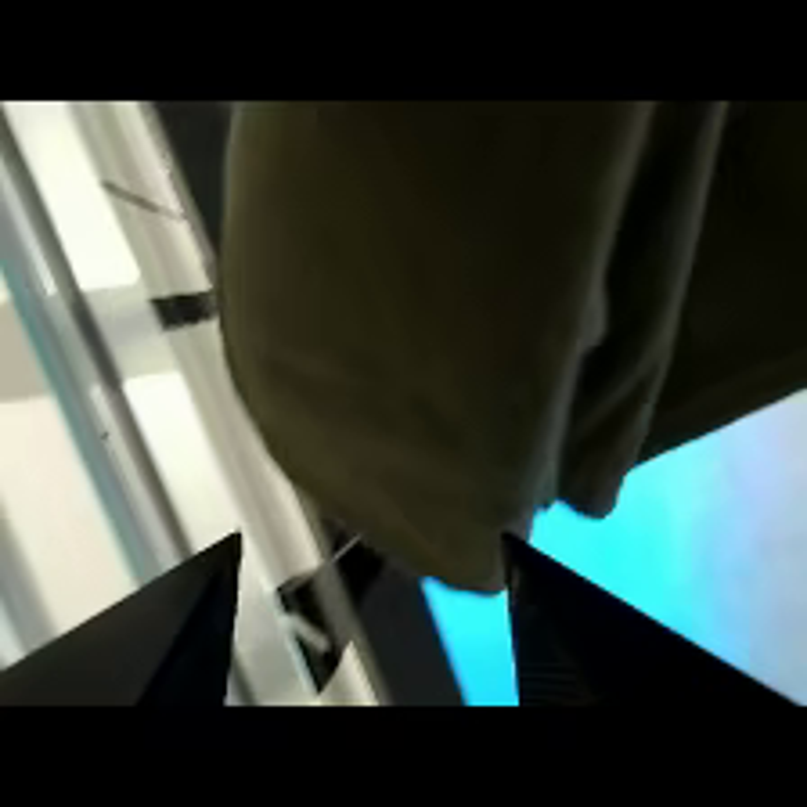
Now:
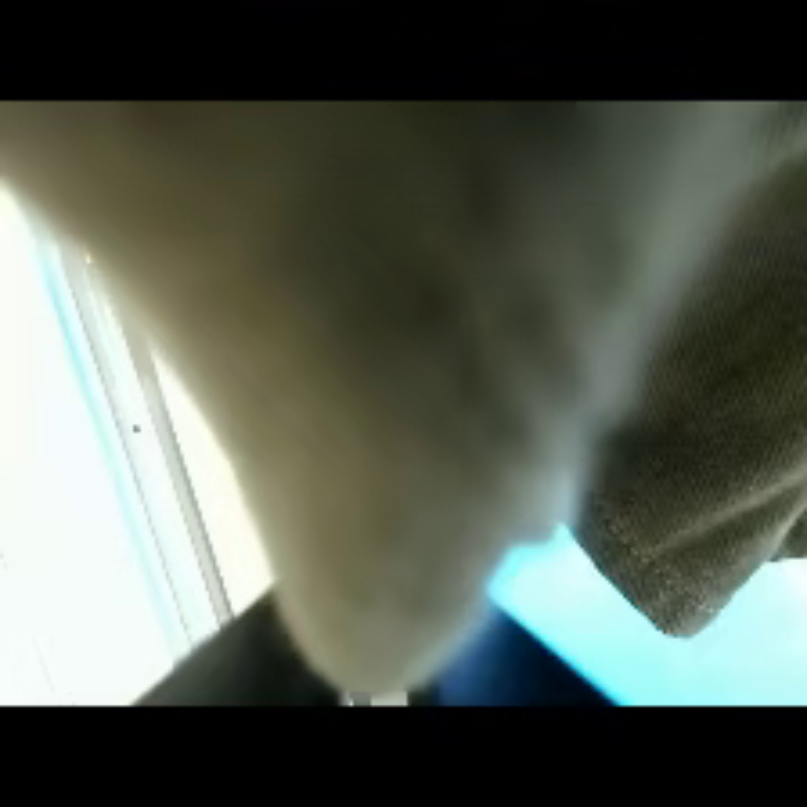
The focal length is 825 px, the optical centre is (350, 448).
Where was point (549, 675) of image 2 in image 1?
on the gripper
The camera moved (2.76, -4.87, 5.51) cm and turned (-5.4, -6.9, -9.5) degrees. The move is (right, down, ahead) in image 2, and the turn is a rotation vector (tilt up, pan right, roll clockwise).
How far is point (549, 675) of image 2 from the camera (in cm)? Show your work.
Same point in image 1: it moves with the camera, so can't triangulate
Depth by eye ≈ 13.6 cm
